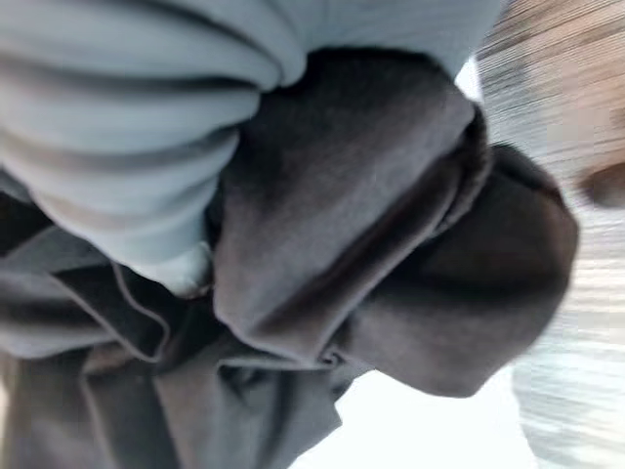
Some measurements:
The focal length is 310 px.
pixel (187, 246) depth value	7 cm
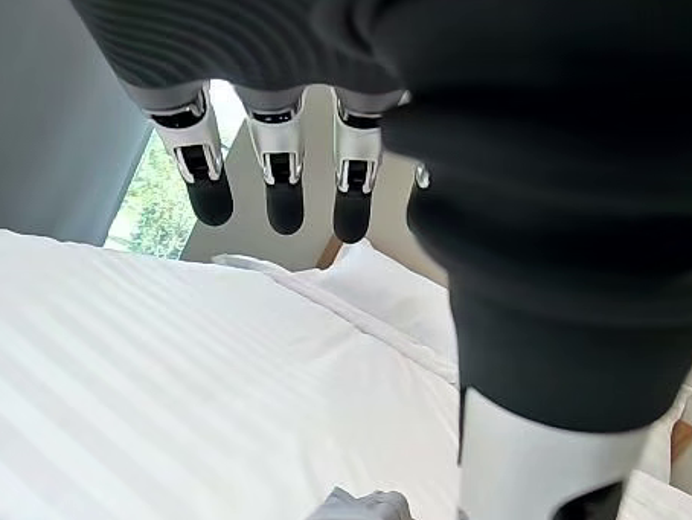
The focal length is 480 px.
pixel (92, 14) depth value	9 cm
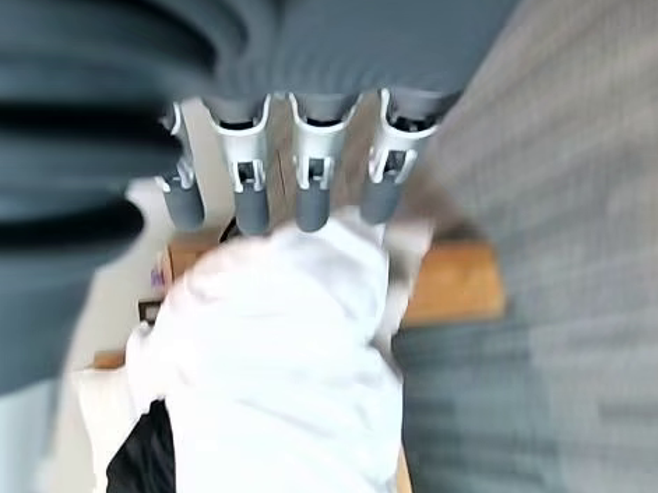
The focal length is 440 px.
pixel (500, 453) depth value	76 cm
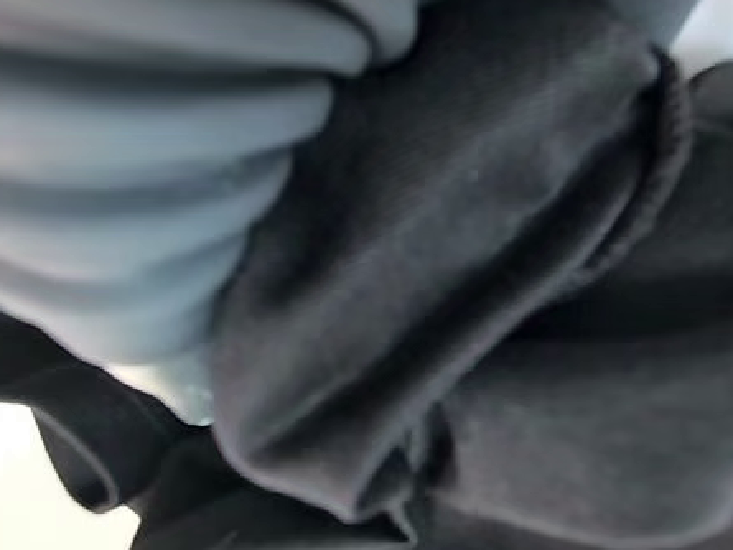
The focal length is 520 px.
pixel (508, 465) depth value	7 cm
